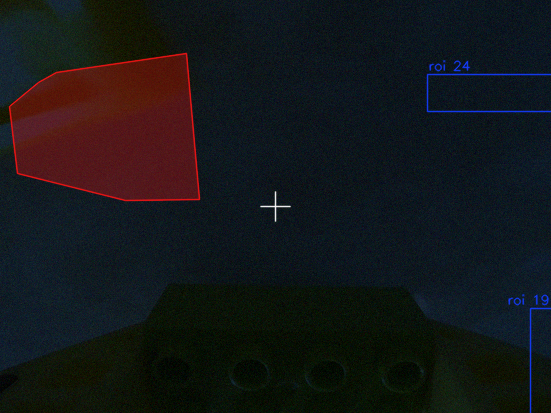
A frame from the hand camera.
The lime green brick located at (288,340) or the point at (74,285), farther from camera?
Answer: point at (74,285)
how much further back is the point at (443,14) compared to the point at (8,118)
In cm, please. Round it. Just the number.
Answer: 2
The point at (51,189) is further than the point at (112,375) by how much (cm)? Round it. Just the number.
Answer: 4
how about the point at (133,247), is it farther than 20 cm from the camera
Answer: Nope
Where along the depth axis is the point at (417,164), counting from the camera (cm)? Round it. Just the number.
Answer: 10
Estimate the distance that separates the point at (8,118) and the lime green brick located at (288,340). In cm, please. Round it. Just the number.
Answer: 7
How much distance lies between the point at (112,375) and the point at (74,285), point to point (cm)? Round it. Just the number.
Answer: 6
